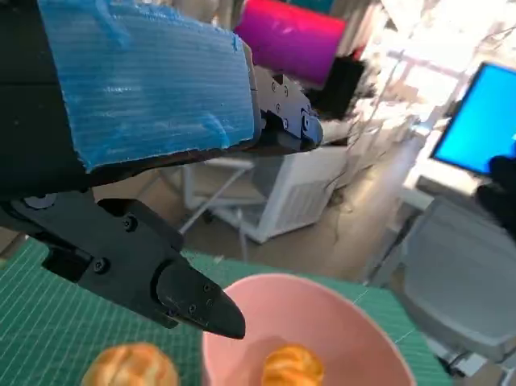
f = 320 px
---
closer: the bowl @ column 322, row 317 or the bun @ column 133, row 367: the bun
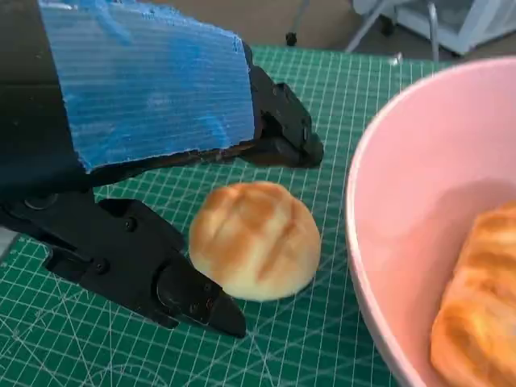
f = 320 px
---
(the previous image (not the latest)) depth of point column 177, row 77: 6.4 centimeters
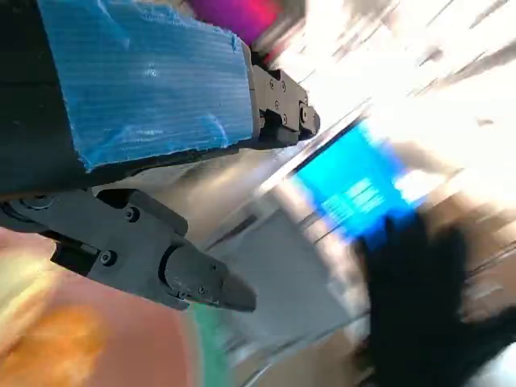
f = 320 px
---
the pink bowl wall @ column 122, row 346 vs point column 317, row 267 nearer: the pink bowl wall @ column 122, row 346
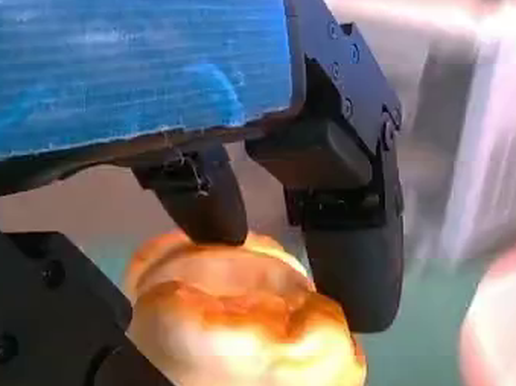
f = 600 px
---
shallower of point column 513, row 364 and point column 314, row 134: point column 314, row 134
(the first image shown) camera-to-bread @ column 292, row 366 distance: 30.4 centimeters
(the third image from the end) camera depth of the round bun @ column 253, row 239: 16.7 centimeters
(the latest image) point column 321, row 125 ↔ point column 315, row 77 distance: 1.0 centimeters
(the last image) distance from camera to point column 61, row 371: 8.2 centimeters
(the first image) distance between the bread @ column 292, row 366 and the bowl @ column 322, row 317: 7.6 centimeters
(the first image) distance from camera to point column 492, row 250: 91.4 centimeters
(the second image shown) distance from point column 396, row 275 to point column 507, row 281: 5.3 centimeters
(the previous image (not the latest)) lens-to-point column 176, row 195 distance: 212.5 centimeters
